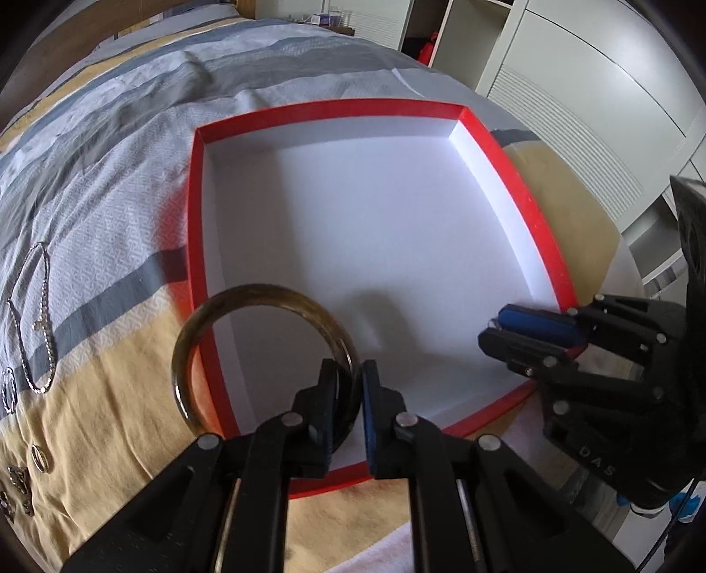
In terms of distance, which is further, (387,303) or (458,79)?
(458,79)

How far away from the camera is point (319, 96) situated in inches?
8.59

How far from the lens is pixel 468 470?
6.1cm

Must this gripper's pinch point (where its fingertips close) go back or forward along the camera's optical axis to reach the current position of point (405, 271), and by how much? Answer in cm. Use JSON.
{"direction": "forward", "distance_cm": 2.3}

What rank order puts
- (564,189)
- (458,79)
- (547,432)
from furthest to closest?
(458,79) → (564,189) → (547,432)

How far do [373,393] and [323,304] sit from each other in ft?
0.199

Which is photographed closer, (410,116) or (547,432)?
(547,432)

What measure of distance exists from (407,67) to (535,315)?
40.4cm

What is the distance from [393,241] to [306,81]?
24.0 centimetres

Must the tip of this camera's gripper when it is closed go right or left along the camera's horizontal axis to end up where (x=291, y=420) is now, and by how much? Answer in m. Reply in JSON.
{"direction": "left", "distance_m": 0.017}

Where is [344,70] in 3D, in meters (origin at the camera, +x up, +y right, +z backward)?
(0.299, -0.007, -0.265)

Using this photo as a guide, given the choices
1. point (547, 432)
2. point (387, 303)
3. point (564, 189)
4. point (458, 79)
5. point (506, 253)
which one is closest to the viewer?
point (547, 432)

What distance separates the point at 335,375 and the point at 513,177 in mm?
173

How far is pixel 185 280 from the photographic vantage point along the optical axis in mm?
127

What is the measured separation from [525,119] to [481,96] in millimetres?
657

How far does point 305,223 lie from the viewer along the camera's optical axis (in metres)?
0.156

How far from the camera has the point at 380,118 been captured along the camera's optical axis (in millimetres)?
169

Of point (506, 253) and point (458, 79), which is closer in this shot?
point (506, 253)

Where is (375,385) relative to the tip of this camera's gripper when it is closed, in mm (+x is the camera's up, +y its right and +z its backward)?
(2, 10, 35)

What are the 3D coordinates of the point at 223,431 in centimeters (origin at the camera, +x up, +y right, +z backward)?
(-5.1, -4.8, -8.6)

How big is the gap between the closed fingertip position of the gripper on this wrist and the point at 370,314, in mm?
29

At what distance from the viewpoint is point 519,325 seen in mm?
138

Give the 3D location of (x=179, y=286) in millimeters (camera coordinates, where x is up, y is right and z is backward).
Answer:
(6, -91, -125)

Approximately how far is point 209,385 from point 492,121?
0.382m

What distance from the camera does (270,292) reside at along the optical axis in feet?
0.348

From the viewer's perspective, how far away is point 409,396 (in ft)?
0.416

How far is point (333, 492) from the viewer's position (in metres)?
0.101
